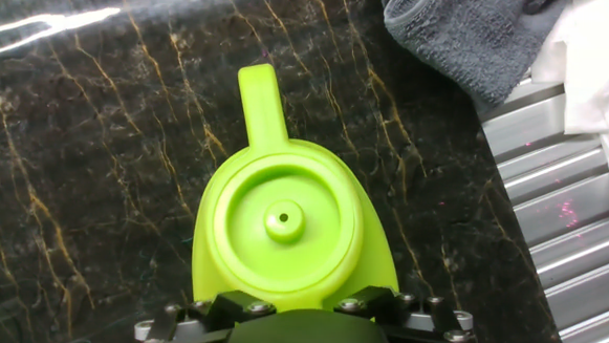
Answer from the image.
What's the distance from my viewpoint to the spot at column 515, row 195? 0.409 m
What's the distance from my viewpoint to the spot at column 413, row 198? 0.403 m
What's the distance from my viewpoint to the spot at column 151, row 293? 0.390 m
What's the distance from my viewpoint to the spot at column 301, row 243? 0.236 m
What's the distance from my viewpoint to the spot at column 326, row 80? 0.397 m
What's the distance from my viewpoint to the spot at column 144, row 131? 0.388 m
